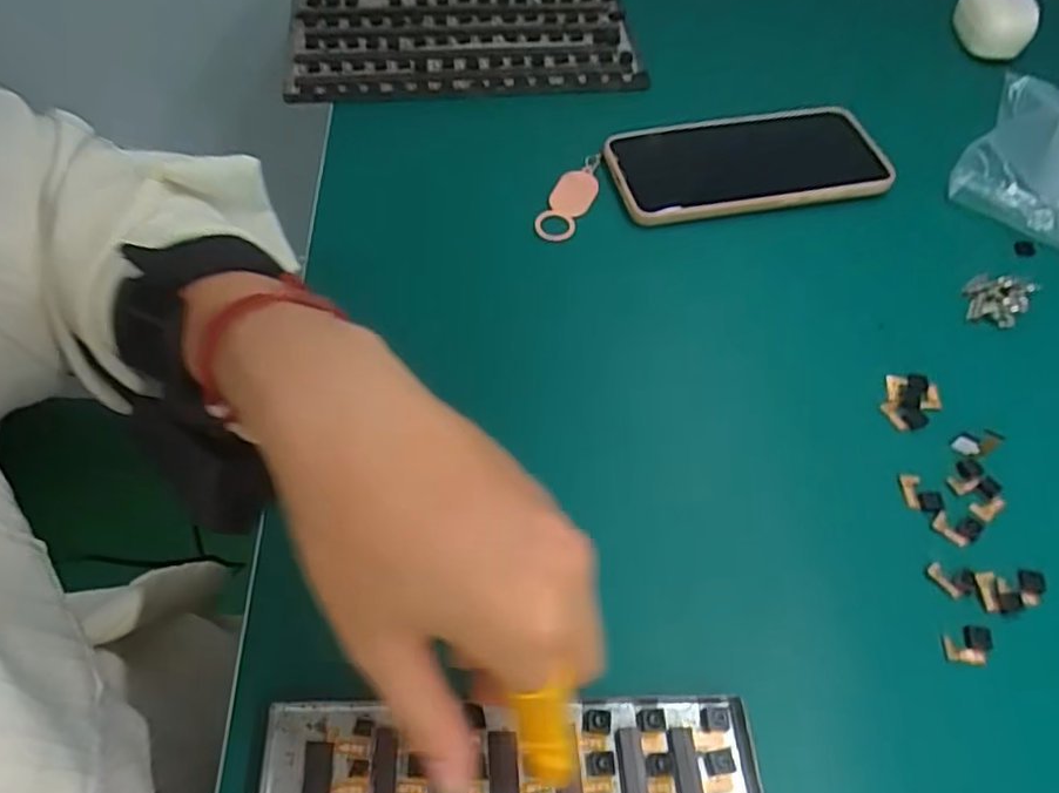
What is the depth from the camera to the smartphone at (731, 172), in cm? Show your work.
Edge pixels: (614, 185), (879, 149)
Physical size across the view ≈ 16.2 cm
Apparent size = √((879 − 614)² + (185 − 149)²) = 267 px
Focal length ≈ 710 px
Distance from the camera = focal length × physical size ÷ apparent size = 710 × 16.2 ÷ 267 = 43.1 cm
